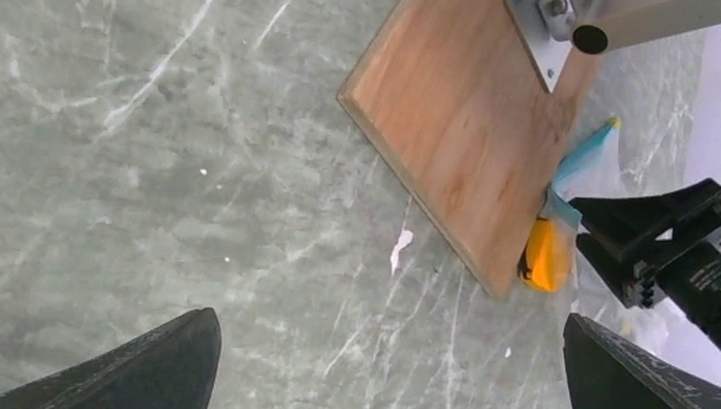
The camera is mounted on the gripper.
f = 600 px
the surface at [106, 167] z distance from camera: 26.2 centimetres.
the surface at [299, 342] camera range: 33.9 centimetres.
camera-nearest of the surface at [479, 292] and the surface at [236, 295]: The surface at [236, 295].
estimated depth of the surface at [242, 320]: 31.2 centimetres.
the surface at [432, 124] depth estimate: 39.9 centimetres.
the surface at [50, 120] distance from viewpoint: 24.7 centimetres.
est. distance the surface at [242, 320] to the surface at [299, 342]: 4.2 centimetres.
